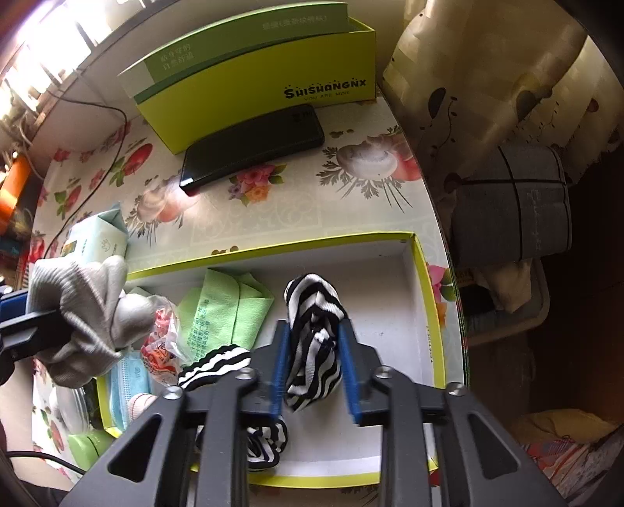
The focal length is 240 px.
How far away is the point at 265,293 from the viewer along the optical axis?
169 millimetres

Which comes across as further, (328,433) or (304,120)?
(304,120)

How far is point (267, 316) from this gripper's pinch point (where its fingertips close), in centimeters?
4.9

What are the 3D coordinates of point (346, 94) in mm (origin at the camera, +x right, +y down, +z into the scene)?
(42, -201, 230)

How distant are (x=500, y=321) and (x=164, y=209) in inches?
25.24

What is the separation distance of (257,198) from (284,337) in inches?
5.65

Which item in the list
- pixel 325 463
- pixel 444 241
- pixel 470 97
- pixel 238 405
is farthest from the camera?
pixel 470 97

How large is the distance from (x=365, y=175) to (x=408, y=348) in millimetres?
147

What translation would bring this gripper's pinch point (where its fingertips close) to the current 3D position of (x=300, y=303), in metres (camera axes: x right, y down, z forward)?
(-0.007, -0.017, -0.007)

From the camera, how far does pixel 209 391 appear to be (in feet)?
0.235

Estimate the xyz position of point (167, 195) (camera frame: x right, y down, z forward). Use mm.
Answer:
(-168, -81, 235)

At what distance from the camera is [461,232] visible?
1.179 ft

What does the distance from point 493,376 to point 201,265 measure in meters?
0.836

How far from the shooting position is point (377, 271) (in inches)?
6.51

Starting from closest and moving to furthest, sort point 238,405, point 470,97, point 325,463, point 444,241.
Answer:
point 238,405
point 325,463
point 444,241
point 470,97

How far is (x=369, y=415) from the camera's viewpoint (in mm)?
64

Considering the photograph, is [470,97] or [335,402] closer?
[335,402]

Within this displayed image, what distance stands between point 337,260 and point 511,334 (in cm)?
54.6

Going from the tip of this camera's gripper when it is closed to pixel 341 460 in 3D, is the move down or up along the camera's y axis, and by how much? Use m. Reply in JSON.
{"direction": "down", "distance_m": 0.100}

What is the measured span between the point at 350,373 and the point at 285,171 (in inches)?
7.46

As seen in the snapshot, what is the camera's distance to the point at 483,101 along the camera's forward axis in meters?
0.177

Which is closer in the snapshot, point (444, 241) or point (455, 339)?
point (455, 339)

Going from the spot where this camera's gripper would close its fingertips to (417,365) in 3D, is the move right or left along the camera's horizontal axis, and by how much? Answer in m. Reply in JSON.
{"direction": "right", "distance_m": 0.069}

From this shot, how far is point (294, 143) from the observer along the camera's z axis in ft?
0.700

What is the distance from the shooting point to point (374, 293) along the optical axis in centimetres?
16.1

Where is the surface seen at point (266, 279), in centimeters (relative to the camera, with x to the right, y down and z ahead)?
(-3.3, 1.1, 17.4)

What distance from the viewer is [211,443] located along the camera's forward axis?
0.152ft
